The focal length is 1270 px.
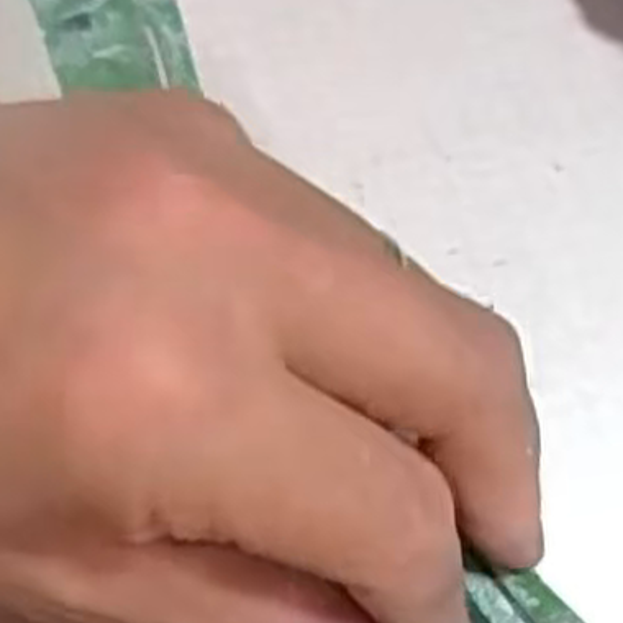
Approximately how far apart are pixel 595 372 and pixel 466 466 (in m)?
0.056

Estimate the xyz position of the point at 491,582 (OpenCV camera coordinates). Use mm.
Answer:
(31, 46, 214)

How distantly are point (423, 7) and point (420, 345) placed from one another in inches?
4.37

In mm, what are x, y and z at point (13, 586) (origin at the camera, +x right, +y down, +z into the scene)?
(-40, 38, 180)

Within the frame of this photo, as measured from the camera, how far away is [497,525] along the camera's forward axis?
0.193 metres

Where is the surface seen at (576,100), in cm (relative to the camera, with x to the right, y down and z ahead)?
(5.2, -4.1, 24.5)

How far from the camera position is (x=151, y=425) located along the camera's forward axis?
153 millimetres

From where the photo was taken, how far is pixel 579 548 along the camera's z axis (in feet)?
0.719

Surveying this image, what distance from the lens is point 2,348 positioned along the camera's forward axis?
0.156 metres

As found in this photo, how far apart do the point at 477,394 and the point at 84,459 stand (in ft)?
0.175

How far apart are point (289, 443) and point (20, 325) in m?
0.035

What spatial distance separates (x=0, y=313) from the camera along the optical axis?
15.7 centimetres

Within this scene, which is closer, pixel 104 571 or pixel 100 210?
pixel 100 210

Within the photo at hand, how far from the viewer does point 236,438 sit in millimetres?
156

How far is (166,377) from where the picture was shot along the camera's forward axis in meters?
0.152

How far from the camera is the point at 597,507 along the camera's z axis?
0.221 m

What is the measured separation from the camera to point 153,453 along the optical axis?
0.506ft

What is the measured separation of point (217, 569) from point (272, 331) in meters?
0.044
